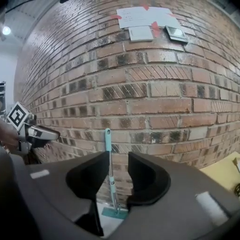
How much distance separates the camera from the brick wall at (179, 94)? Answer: Somewhere near 0.203 m.
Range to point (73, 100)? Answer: Maybe 0.299 m.
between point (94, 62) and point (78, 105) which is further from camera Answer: That's point (78, 105).
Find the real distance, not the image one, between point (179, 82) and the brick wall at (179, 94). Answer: approx 0.045 m
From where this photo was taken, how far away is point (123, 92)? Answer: That's 0.245 m.
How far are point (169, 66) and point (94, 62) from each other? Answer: Close to 0.294 m.
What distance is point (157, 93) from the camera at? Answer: The camera is 0.221 m from point (157, 93).
